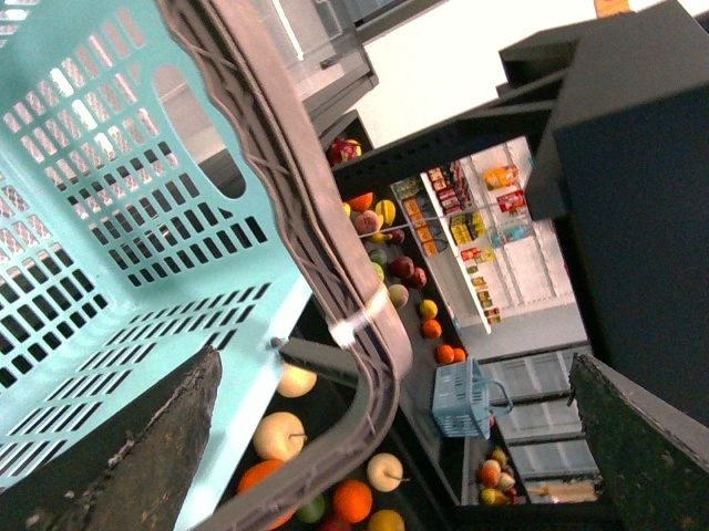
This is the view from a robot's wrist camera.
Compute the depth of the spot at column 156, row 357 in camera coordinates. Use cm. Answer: 30.6 cm
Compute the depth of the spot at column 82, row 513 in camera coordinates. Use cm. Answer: 5.8 cm
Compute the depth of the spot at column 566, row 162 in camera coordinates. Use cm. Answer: 30.5 cm
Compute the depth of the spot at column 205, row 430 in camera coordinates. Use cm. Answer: 9.7 cm
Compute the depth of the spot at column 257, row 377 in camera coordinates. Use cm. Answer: 24.5 cm
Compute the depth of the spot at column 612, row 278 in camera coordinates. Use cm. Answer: 33.5 cm
